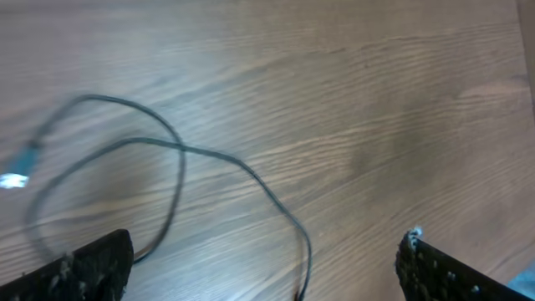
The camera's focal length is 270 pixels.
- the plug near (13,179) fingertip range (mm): 302
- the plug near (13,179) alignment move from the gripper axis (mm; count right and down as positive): (-250, 69)
